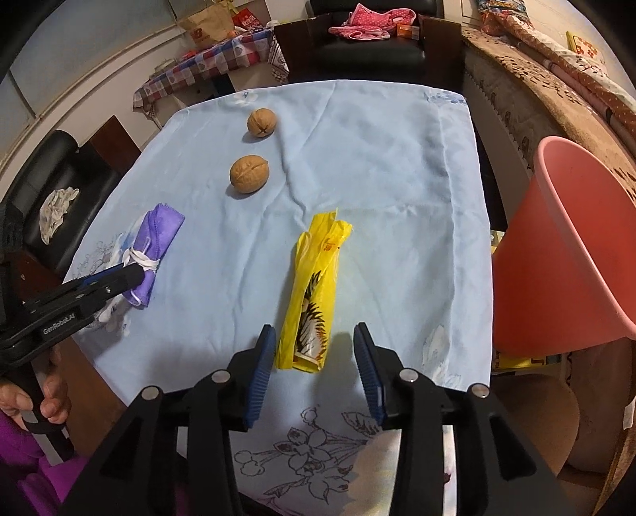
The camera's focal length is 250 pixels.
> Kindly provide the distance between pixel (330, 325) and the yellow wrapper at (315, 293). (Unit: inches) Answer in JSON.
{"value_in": 0.8}
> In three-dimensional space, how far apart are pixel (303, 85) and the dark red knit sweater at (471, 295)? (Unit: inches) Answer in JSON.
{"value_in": null}
